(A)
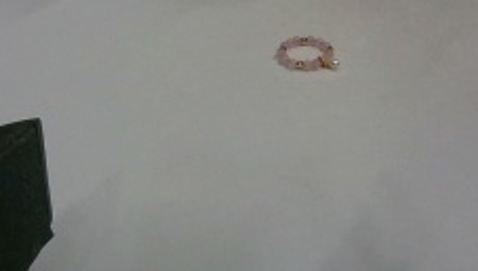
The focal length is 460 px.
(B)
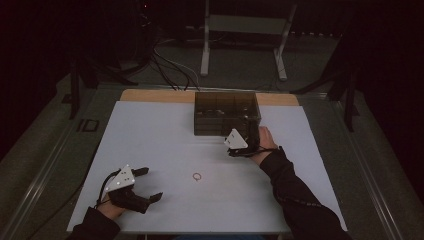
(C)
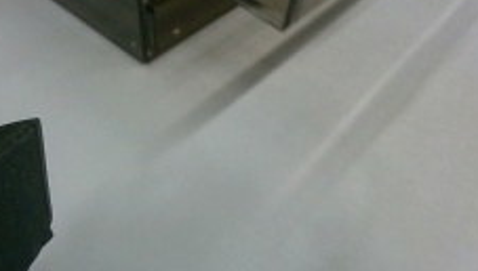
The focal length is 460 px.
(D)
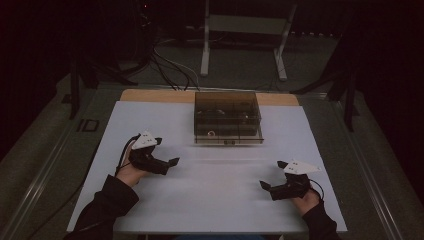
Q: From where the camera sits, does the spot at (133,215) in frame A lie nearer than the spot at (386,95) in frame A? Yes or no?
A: yes
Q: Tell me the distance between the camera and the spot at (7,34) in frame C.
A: about 255 mm
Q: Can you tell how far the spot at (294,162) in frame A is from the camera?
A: about 178 mm
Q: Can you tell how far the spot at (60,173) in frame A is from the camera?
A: about 165 mm
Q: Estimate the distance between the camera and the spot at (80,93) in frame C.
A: about 231 mm
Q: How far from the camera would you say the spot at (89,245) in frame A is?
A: about 146 mm
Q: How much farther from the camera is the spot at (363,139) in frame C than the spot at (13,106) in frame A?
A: 41 mm
